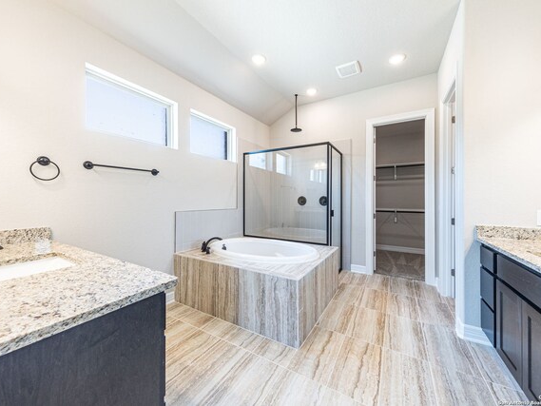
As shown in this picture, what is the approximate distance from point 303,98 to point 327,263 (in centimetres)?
255

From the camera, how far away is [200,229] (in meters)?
2.84

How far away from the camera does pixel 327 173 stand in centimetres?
309

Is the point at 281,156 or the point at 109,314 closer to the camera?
the point at 109,314

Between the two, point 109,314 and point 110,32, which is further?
point 110,32

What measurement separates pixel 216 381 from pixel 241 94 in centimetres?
313

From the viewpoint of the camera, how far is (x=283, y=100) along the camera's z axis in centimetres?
360

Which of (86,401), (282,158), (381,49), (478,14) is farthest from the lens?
(282,158)

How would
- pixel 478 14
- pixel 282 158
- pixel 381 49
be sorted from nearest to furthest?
pixel 478 14 → pixel 381 49 → pixel 282 158

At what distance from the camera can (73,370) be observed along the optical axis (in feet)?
2.02

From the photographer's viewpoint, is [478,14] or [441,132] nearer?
[478,14]

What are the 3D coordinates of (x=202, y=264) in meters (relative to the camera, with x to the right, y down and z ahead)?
(-0.67, 0.61, 2.29)

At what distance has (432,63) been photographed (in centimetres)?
262

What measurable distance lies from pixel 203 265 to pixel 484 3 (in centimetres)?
312

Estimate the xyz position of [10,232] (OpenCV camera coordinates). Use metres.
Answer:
(-1.68, 0.19, 1.52)

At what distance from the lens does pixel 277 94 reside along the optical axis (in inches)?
135

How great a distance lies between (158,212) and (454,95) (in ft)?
10.5

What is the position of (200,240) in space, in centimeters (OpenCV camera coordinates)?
(-85, 46, 282)

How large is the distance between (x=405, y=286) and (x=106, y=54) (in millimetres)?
3939

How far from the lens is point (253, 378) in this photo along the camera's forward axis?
1445mm

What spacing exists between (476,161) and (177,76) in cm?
293

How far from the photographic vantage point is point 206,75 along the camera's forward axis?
8.80 ft

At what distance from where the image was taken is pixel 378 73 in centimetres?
287
